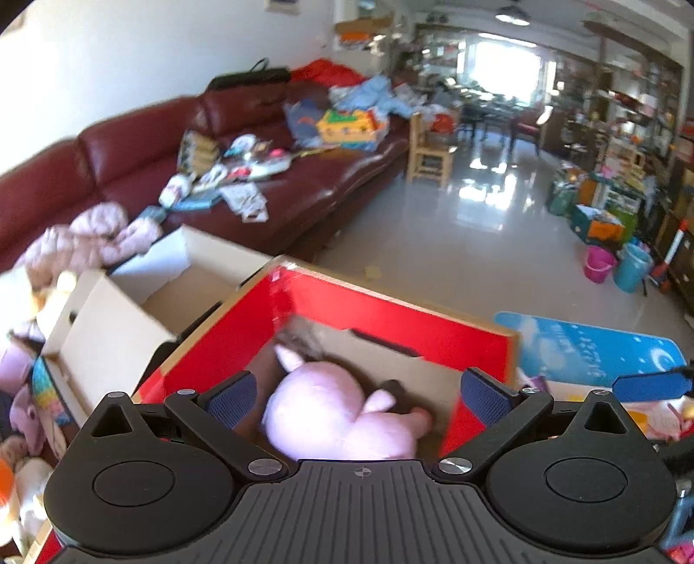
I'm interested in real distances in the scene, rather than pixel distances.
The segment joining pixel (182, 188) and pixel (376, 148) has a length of 48.1 in.
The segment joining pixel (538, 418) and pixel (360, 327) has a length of 11.0 in.
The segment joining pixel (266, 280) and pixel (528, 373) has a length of 18.3 in.
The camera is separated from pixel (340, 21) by 88.7 in.
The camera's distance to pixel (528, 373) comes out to 20.2 in.
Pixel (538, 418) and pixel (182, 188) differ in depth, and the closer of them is pixel (538, 418).
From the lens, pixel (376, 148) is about 74.1 in away.
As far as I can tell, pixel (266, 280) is 12.7 in from the camera.
